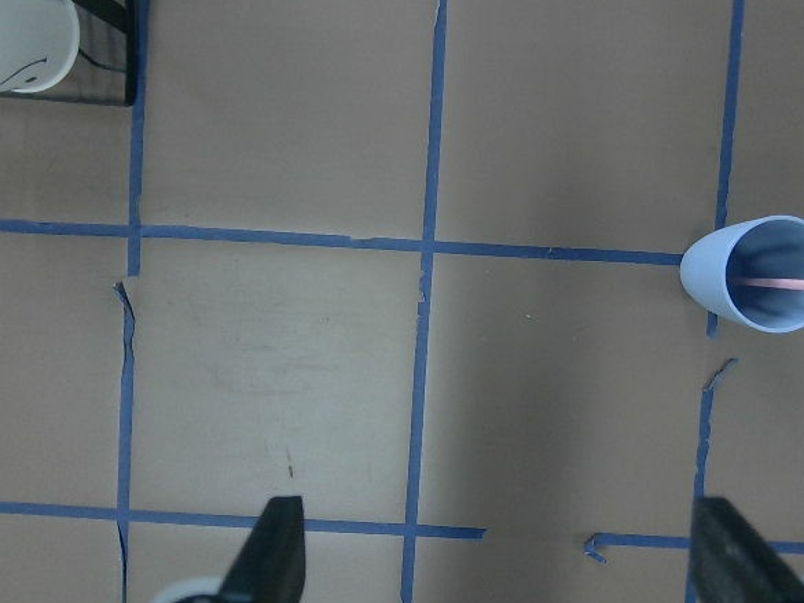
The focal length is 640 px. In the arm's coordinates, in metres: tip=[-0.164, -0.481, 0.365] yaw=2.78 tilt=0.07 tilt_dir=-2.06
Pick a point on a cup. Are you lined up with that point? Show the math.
Cup: pixel (777, 246)
Going straight down, the gripper lands at: (454, 337)
Error right in the image: about 0.239 m
Error up in the image: about 0.073 m
Image right, in the arm's axes = (cos(yaw), sin(yaw)) = (cos(2.78), sin(2.78)) = (-0.935, 0.354)
Image up, in the arm's axes = (-sin(yaw), cos(yaw)) = (-0.354, -0.935)
Move = error right * image right + error up * image up = 0.239 * (-0.935, 0.354) + 0.073 * (-0.354, -0.935) = (-0.249, 0.016) m
Goal = tip + move = (-0.164, -0.481) + (-0.249, 0.016) = (-0.413, -0.465) m
Length of the move = sqrt((-0.249)^2 + 0.016^2) = 0.250 m
Lined up (within 0.02 m)? 0.250 >= 0.02, so no
